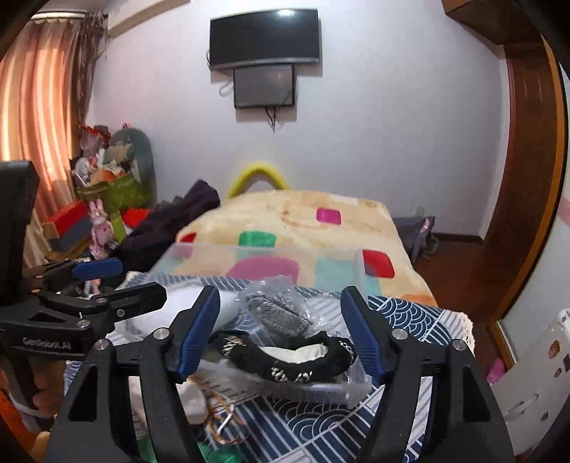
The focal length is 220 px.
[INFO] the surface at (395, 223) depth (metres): 1.47
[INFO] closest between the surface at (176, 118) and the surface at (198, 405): surface at (198, 405)
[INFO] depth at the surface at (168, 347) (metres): 0.07
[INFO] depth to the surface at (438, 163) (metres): 1.29
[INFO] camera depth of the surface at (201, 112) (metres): 1.32
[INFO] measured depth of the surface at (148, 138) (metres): 1.43
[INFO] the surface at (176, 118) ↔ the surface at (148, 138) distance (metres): 0.32
